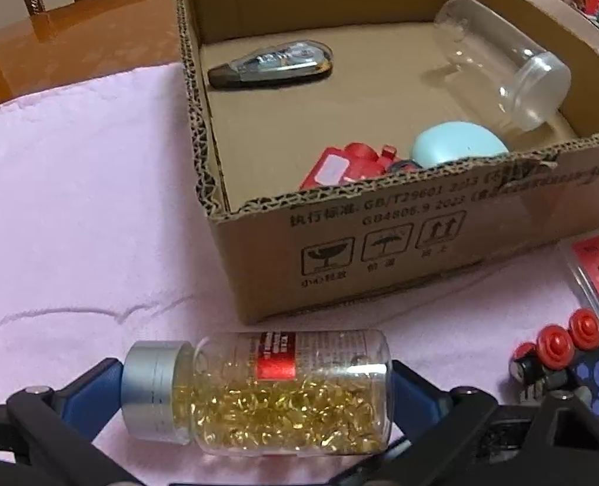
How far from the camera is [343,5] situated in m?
0.33

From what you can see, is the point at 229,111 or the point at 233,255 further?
the point at 229,111

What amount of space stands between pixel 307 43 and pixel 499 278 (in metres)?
0.20

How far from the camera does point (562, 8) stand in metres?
0.46

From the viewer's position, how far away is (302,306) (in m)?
0.19

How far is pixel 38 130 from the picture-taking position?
0.28m

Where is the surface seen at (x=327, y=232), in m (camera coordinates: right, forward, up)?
(0.010, 0.150, 0.004)

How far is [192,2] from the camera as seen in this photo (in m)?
0.29

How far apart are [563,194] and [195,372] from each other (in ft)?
0.57

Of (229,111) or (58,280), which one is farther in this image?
(229,111)

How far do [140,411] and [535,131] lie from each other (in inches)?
10.71

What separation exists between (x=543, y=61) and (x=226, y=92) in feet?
0.66

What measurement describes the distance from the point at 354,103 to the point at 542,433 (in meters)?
0.23

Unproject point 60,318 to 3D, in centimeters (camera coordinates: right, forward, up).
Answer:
(-11.7, 19.1, -3.7)

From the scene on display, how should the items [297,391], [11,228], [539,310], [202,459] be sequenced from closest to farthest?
1. [297,391]
2. [202,459]
3. [539,310]
4. [11,228]

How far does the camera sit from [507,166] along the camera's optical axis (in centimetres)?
14.9

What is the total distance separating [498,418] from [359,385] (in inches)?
1.96

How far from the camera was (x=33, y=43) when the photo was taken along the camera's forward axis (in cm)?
39.0

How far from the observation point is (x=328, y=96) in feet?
0.90

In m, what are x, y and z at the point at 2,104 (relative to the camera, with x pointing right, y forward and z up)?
(-0.260, 0.310, 0.128)

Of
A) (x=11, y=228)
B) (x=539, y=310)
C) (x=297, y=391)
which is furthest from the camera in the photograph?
(x=11, y=228)

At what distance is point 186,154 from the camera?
25.9 centimetres

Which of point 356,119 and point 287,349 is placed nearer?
point 287,349
